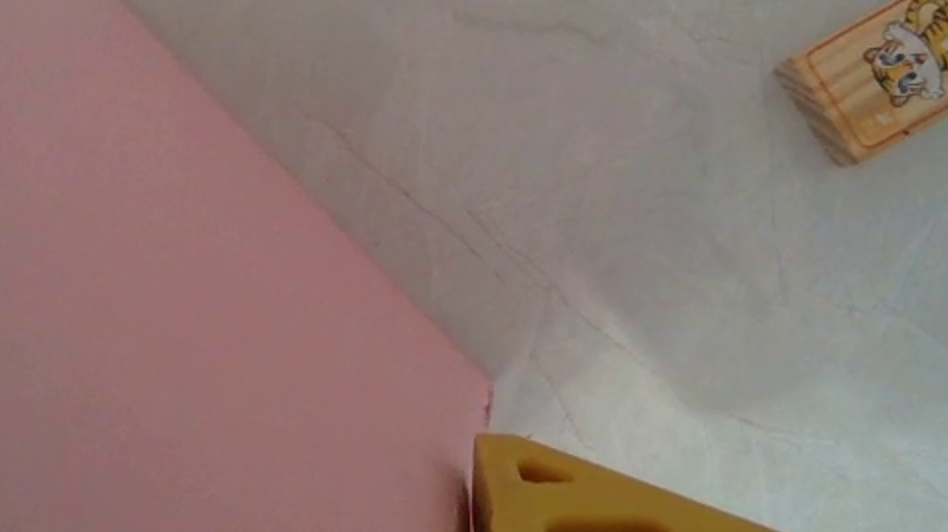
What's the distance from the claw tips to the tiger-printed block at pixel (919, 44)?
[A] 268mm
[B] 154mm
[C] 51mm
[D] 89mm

[B] 154mm

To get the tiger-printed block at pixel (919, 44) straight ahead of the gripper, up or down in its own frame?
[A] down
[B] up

[B] up

